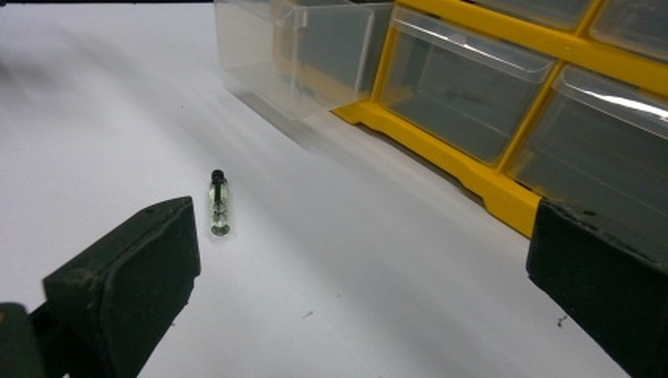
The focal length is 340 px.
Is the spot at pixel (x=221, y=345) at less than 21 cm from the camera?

yep

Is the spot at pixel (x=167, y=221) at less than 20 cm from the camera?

yep

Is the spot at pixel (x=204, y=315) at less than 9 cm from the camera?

nope

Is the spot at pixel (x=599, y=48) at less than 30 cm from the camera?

yep

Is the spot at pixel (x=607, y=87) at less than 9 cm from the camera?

nope

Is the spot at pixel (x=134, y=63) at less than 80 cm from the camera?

yep

